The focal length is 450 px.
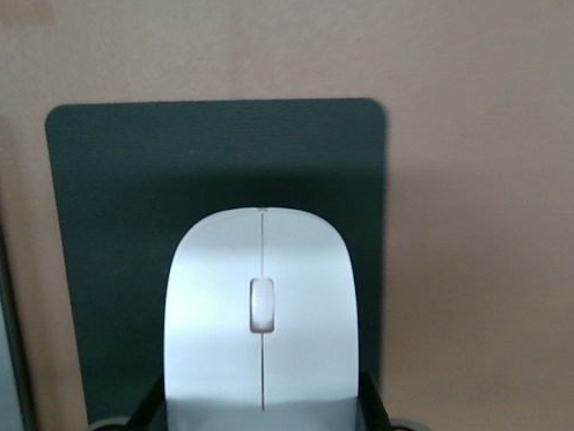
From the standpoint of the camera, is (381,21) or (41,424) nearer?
(381,21)

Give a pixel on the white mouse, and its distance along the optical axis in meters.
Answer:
(262, 312), 0.132 meters

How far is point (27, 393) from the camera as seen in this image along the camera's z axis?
238 millimetres

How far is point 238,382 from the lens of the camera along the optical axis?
132 mm

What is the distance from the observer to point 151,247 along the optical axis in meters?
0.229

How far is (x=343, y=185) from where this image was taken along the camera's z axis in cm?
22.6

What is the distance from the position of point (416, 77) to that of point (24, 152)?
0.630ft

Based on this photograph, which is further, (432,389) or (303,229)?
(432,389)

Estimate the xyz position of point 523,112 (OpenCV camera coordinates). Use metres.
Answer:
(0.118, -0.051, 0.222)

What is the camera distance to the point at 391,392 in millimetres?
252

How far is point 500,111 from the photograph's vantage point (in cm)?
22.1

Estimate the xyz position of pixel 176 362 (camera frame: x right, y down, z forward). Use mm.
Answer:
(-33, 43, 132)

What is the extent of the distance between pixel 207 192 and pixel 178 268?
94 mm

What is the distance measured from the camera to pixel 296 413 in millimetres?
133

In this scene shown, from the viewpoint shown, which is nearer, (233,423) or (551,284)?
(233,423)

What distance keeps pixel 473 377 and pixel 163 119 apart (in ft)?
0.718

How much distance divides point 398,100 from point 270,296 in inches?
5.16

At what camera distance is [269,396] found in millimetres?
132
